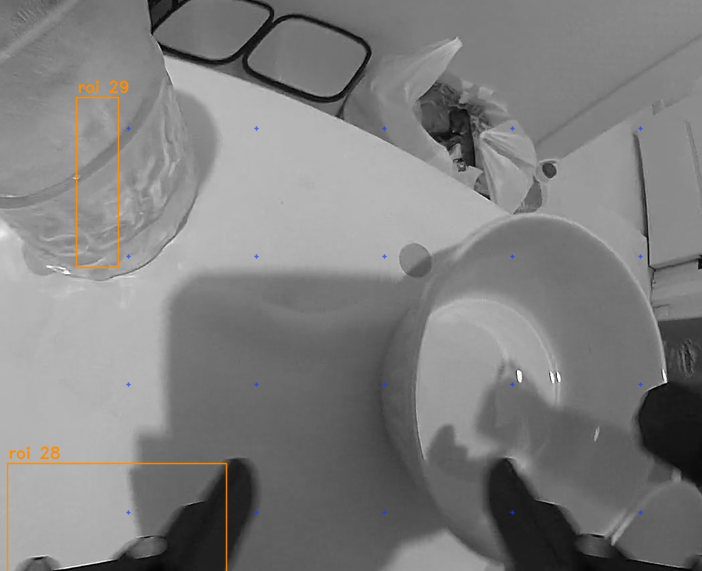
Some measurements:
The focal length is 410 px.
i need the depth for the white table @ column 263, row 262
about 15.1 centimetres

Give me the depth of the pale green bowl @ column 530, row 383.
about 15.4 centimetres

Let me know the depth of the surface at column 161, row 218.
about 13.3 centimetres

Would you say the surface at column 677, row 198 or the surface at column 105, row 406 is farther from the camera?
the surface at column 677, row 198

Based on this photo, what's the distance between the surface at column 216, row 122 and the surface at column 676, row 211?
about 152.0 centimetres

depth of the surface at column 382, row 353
about 15.3 centimetres

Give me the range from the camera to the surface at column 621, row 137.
about 136.6 centimetres

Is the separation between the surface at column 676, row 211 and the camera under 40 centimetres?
nope

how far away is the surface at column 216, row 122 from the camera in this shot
about 16.0 centimetres

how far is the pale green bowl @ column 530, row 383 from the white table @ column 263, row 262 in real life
about 11.7 centimetres

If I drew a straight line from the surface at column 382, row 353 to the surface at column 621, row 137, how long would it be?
about 176.8 centimetres

